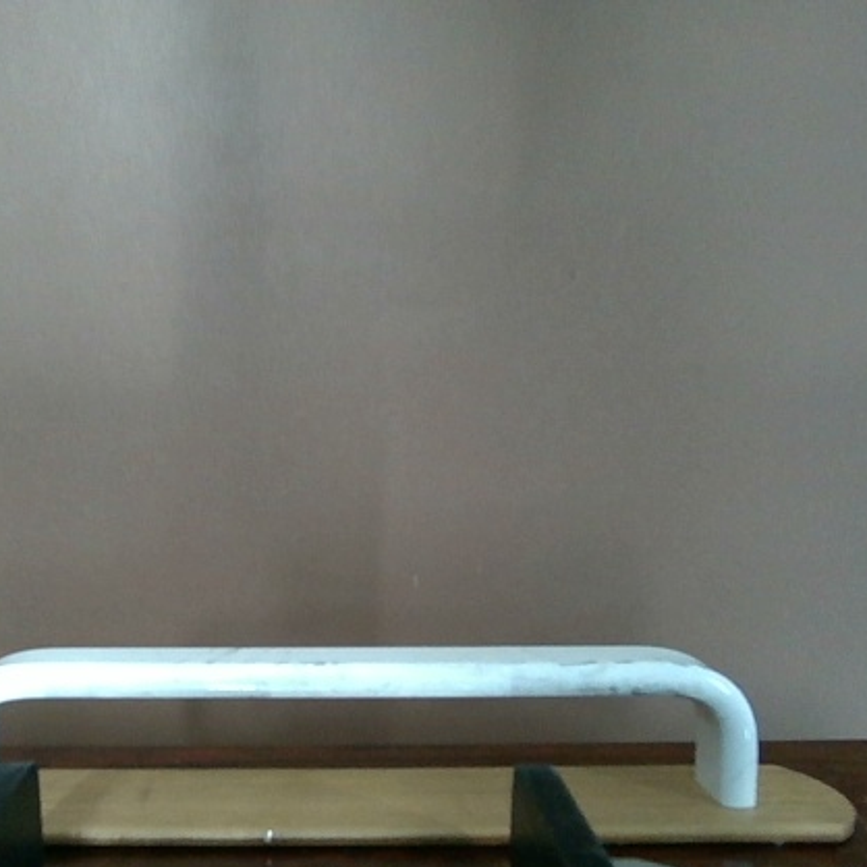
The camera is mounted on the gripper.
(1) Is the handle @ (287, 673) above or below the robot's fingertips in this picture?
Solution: above
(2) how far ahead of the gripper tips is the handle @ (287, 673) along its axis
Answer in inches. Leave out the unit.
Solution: 0.3
